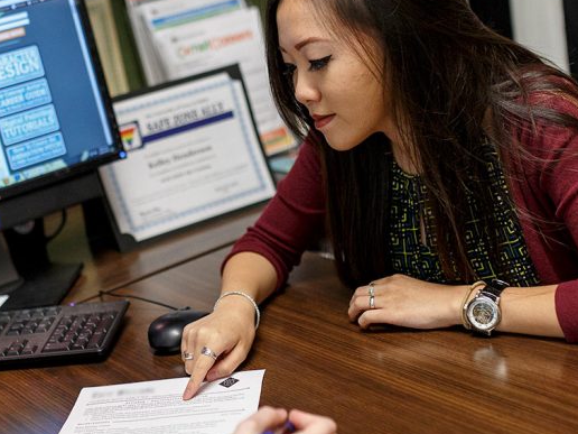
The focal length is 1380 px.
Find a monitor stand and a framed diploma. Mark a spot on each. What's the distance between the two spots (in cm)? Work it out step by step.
Monitor stand: at (0, 274), depth ~ 207.6 cm
Framed diploma: at (184, 157), depth ~ 223.2 cm
Difference across the image ~ 33.2 cm
Depth difference = 223.2 - 207.6 = 15.6 cm
Straight-line distance = sqrt(difference across the image**2 + depth difference**2) = sqrt(33.2**2 + 15.6**2) = 36.7 cm
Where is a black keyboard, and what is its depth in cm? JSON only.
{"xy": [11, 336], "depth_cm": 179.7}
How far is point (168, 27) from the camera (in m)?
2.44
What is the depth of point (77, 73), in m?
2.07
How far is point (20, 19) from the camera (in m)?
2.02
